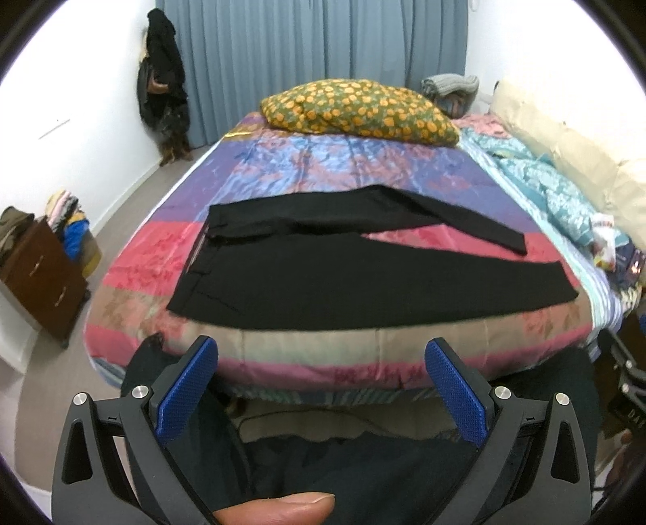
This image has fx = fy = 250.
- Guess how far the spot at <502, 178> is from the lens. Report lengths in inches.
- about 33.1 in
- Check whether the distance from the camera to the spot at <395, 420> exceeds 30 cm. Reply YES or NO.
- YES
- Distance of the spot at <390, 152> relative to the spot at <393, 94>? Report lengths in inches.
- about 15.0 in
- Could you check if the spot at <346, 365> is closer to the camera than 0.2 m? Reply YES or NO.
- NO
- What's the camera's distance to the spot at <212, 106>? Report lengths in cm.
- about 207.3 cm
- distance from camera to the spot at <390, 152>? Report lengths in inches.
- about 37.3 in
